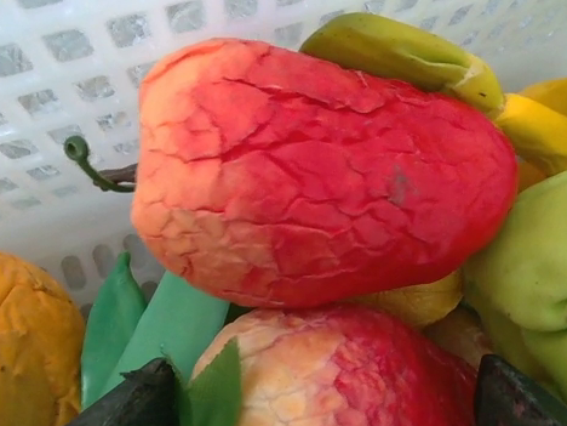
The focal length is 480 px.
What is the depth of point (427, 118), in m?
0.084
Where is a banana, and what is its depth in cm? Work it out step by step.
Pixel: (396, 51)
Edges: (322, 26), (500, 88)
Size in pixels = sqrt((500 - 322)^2 + (88 - 26)^2) = 188 px
True size ≈ 3.9 cm
Distance = focal length * true size / size in pixels = 480 * 3.9 / 188 = 10.0 cm
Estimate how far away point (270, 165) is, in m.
0.072
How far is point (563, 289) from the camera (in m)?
0.080
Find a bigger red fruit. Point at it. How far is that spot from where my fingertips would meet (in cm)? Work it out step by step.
Where the fingertips would meet: pixel (326, 382), depth ≈ 9.5 cm
Bigger red fruit: pixel (324, 172), depth ≈ 7.4 cm
Ahead = object depth - fingertip depth = 7.4 - 9.5 = -2.1 cm
Right of the fingertips ≈ -0.1 cm
Down from the fingertips ≈ -4.0 cm
Distance = sqrt(ahead^2 + right^2 + down^2) = sqrt((-2.1)^2 + (-0.1)^2 + (-4.0)^2) = 4.5 cm
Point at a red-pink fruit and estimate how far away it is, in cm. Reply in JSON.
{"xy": [348, 403], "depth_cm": 7.3}
